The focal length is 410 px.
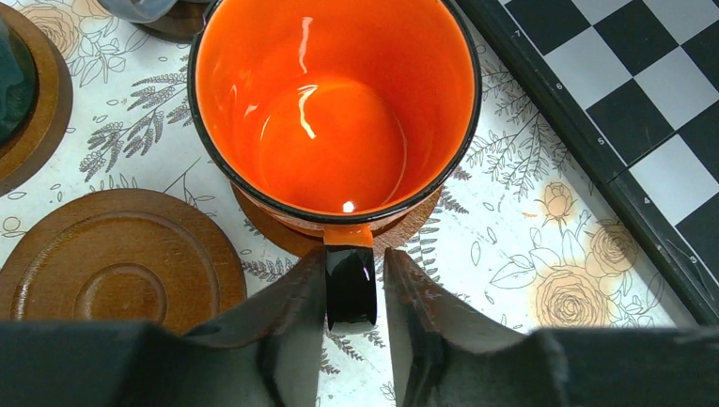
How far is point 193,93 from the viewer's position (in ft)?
0.382

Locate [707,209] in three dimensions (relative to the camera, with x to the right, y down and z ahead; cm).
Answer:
(17.7, 0.3, 20.2)

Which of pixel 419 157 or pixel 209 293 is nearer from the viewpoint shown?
pixel 419 157

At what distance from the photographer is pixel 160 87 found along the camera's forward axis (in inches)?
8.39

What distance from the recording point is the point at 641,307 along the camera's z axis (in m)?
0.211

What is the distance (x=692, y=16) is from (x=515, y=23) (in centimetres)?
10.3

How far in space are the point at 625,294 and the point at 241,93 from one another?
0.703 ft

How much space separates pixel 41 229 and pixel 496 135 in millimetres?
231

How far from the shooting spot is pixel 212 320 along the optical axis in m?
0.080

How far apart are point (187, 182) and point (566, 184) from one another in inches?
7.94

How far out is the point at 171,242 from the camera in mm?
189

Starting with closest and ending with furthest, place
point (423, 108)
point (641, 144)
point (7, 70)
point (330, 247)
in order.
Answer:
point (330, 247) → point (423, 108) → point (7, 70) → point (641, 144)

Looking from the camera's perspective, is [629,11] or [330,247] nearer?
[330,247]

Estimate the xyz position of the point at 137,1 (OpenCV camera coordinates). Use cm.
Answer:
(-9.2, -8.3, 16.6)

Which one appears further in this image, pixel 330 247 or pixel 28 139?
pixel 28 139

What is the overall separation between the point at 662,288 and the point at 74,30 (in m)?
0.344

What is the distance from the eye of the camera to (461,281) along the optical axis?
206mm

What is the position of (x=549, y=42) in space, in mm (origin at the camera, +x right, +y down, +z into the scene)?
(101, -85, 214)

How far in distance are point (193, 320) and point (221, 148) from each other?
104 millimetres

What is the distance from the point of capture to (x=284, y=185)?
16.8cm

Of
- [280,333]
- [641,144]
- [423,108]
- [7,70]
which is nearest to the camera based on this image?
[280,333]

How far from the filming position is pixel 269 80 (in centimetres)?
15.9

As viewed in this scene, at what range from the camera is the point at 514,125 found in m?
0.225
